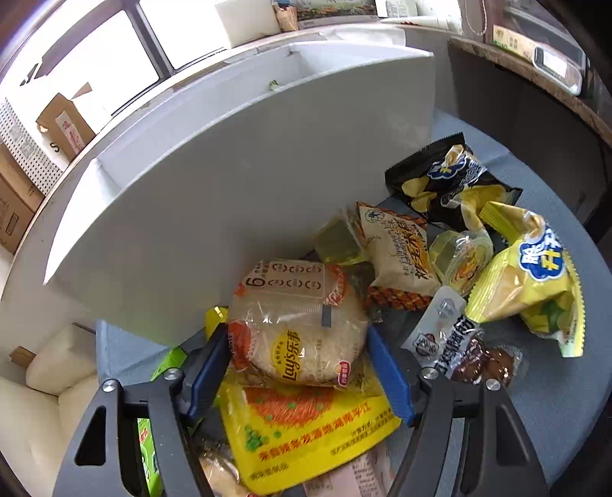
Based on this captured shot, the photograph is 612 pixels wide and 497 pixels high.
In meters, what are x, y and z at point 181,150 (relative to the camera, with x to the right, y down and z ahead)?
(-0.048, -0.046, 0.077)

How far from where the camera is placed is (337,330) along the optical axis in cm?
10.8

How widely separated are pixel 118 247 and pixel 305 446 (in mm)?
129

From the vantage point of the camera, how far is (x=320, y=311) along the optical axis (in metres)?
0.113

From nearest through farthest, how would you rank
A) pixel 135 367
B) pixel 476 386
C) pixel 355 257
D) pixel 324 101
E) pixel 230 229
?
1. pixel 476 386
2. pixel 324 101
3. pixel 230 229
4. pixel 355 257
5. pixel 135 367

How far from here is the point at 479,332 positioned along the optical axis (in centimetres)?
11.1

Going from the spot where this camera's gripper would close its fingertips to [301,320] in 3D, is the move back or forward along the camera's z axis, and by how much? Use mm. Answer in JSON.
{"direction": "back", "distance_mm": 22}

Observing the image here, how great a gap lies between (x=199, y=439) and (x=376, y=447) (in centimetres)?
11.5

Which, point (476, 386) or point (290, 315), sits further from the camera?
point (290, 315)

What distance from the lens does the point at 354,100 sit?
102 millimetres

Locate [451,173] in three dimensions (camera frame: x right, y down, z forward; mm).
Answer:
(113, -69, 142)

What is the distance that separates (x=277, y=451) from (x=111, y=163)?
1.039ft

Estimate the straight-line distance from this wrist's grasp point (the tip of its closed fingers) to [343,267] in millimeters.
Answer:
46

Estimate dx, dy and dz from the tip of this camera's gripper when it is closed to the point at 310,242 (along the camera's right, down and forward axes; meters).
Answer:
(0.007, -0.051, 0.040)

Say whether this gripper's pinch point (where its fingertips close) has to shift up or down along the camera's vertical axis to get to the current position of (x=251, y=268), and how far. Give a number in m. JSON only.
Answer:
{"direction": "up", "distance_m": 0.033}

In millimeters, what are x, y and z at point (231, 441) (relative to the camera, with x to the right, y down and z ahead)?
(-36, 91, 92)

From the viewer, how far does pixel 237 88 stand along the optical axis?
217 mm

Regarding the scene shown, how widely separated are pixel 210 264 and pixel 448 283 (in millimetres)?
140

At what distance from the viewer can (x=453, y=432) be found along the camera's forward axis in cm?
9.3

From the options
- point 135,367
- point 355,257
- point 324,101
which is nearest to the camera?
point 324,101

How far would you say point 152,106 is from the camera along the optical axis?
0.236 meters

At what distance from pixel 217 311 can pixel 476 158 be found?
0.229m

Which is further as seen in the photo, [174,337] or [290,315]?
[174,337]

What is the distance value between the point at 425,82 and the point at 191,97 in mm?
240

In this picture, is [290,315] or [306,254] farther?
[306,254]

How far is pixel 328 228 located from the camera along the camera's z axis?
160mm

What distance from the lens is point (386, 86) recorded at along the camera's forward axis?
0.339ft
